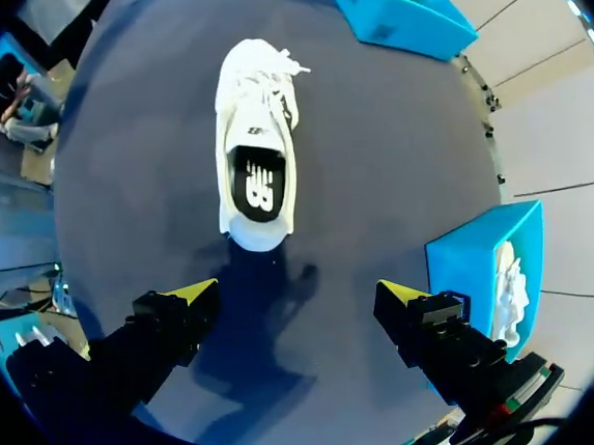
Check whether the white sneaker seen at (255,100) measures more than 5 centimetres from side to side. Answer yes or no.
yes
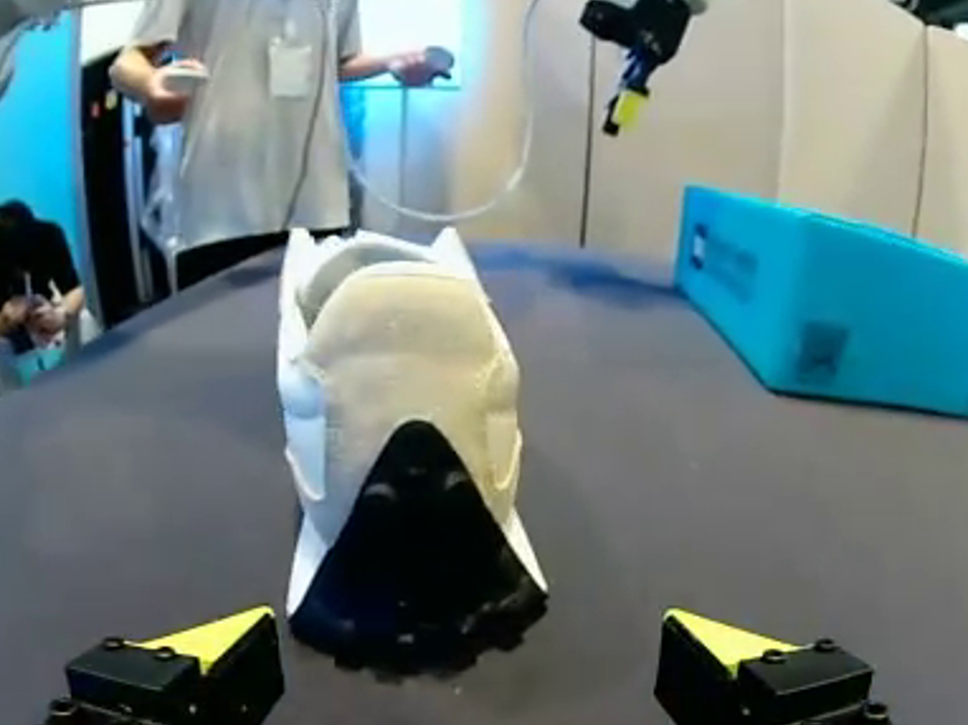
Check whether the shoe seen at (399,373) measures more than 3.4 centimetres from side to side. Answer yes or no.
yes
